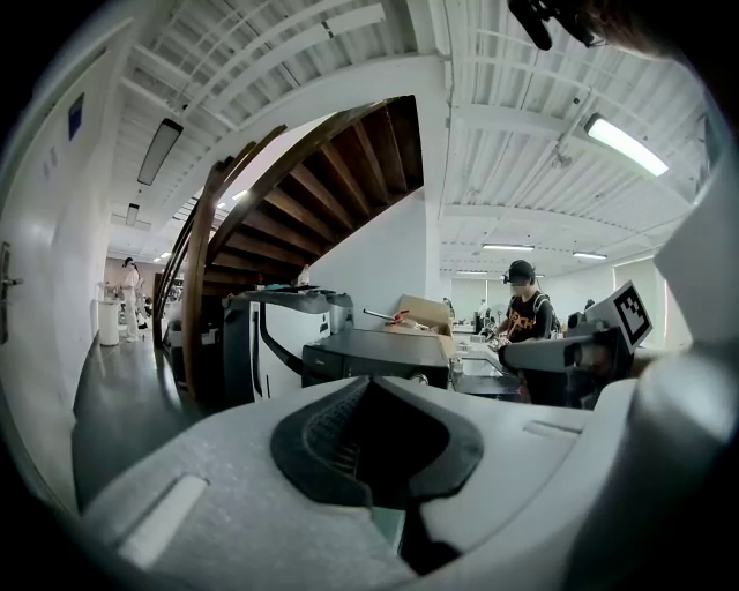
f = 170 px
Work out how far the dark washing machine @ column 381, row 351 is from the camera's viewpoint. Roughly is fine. 70 centimetres
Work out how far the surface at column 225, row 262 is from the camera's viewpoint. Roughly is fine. 146 centimetres
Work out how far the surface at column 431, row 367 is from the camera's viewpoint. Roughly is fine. 55 centimetres
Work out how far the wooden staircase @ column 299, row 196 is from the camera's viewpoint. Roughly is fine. 143 centimetres
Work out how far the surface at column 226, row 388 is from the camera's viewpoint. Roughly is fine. 95 centimetres
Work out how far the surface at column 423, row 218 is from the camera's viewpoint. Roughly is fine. 210 centimetres
